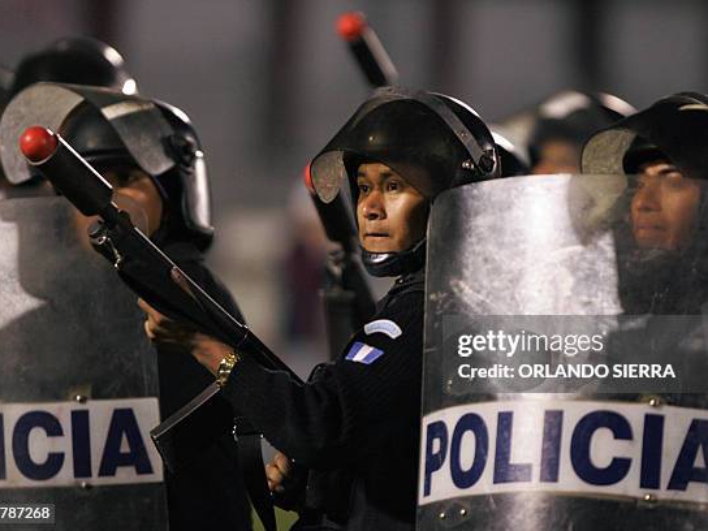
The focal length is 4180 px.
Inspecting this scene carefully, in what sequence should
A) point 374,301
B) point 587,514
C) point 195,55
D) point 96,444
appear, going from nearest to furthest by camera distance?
point 587,514, point 96,444, point 374,301, point 195,55

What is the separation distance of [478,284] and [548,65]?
70.4ft

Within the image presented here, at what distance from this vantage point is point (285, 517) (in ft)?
38.8

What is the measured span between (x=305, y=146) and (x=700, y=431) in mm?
19865

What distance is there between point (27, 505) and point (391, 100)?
1116 millimetres

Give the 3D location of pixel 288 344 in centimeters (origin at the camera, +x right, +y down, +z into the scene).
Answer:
(-38, 45, 2397)

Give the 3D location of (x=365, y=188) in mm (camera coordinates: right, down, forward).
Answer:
(22, -156, 8430)

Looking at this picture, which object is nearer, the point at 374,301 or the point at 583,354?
the point at 583,354

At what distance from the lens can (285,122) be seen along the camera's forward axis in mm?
27221

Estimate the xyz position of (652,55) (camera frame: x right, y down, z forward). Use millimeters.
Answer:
(2092, -1472, 29289)

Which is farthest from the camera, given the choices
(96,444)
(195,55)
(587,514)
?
(195,55)

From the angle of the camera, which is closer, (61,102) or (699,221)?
(699,221)

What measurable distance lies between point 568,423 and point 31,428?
1771 millimetres

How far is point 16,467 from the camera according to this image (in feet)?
28.1

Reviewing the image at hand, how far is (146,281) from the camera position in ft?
25.6

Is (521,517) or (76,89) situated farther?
(76,89)

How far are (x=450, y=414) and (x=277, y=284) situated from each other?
57.8 ft

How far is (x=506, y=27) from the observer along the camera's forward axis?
28933mm

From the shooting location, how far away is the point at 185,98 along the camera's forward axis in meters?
26.9

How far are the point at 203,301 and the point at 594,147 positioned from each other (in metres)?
1.44

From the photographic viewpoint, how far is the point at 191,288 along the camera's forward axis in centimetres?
791

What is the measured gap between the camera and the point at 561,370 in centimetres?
718

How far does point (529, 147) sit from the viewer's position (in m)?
14.0
